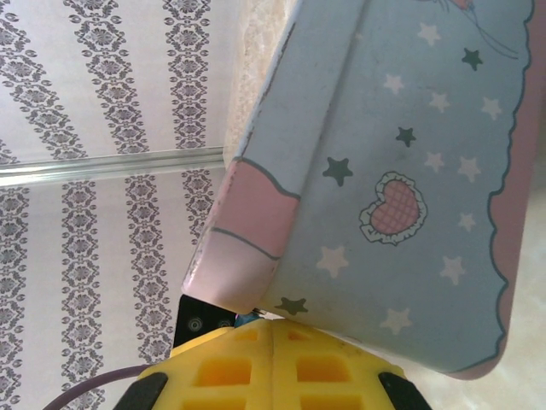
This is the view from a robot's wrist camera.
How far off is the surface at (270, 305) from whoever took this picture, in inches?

Approx. 3.2 inches

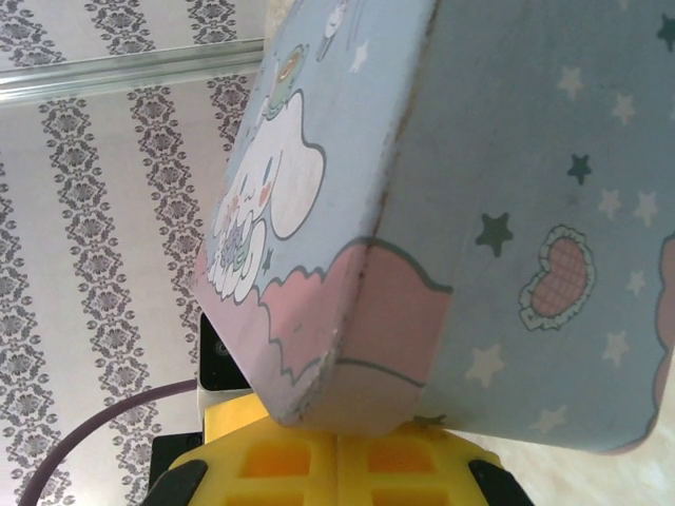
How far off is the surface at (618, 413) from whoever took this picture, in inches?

Approx. 2.9 inches

